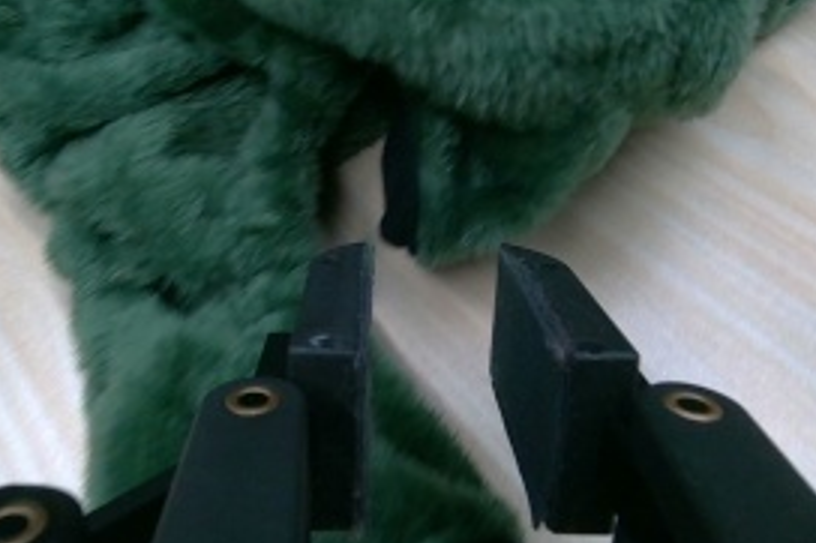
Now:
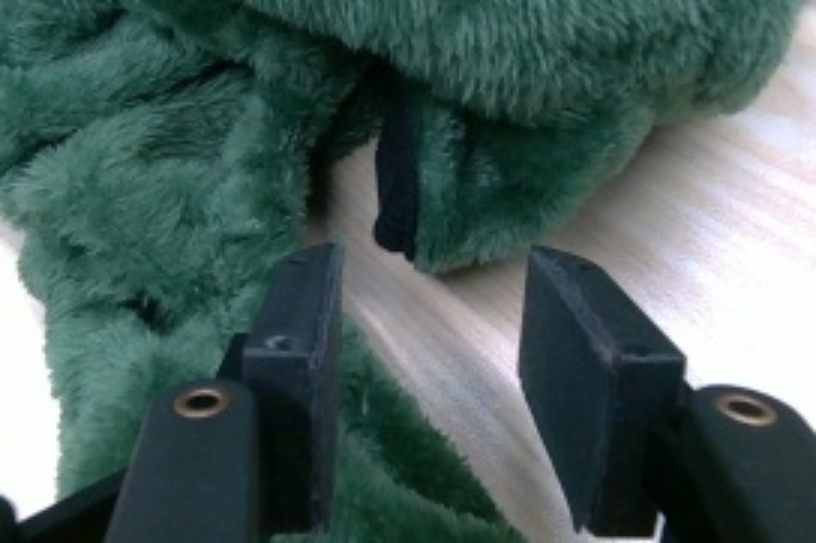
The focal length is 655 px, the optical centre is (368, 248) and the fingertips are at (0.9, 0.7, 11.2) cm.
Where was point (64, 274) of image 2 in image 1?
[92, 257]
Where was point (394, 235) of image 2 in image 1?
[399, 231]
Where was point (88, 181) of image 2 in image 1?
[118, 173]
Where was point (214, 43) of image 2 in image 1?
[232, 50]
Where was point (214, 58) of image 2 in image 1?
[230, 60]
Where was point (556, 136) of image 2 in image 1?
[542, 138]
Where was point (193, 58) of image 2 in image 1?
[210, 59]
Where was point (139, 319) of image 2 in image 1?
[160, 301]
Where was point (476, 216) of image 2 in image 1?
[471, 214]
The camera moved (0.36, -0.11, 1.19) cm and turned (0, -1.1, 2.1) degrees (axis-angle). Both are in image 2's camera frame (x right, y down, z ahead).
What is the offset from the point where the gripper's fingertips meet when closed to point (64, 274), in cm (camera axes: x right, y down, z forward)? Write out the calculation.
Match in image 1: (92, 257)
Lens distortion: small
With the camera's turn undone = (92, 257) rotated by (0, 1.1, -2.1) degrees = (107, 267)
Parallax in x = 107 - 64 = 43 px
Pixels from centre = 107 - 368 = -261 px
Depth = (focal length · move right - pixels from centre · move ahead) / parallax = (655 · 0.36 - (-261) · 1.19) / 43 = (235.8 - (-310.59)) / 43 = 546.39 / 43 = 12.7 cm
Right of the camera = (x - centre x) · depth / focal length = (64 - 368) · 12.7 / 655 = -5.9 cm
Down from the camera = (y - centre y) · depth / focal length = (274 - 248) · 12.7 / 655 = 0.5 cm
From the fingertips = (right, down, depth) - fingertips = (-5.9, 0.5, 12.7) - (0.9, 0.7, 11.2) = (-6.8, -0.2, 1.5) cm
If I closed now, would that point be between the fingertips? no
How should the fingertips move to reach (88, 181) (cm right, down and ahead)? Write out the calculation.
Match in image 1: (118, 173)
Lens distortion: small
With the camera's turn undone = (118, 173) rotated by (0, 1.1, -2.1) degrees = (130, 182)
Parallax in x = 130 - 88 = 42 px
Pixels from centre = 130 - 368 = -238 px
Depth = (focal length · move right - pixels from centre · move ahead) / parallax = (655 · 0.36 - (-238) · 1.19) / 42 = (235.8 - (-283.22)) / 42 = 519.02 / 42 = 12.4 cm
Right of the camera = (x - centre x) · depth / focal length = (88 - 368) · 12.4 / 655 = -5.3 cm
Down from the camera = (y - centre y) · depth / focal length = (181 - 248) · 12.4 / 655 = -1.3 cm
From the fingertips = (right, down, depth) - fingertips = (-5.3, -1.3, 12.4) - (0.9, 0.7, 11.2) = (-6.2, -2.0, 1.2) cm
If I closed now, would that point be between the fingertips? no
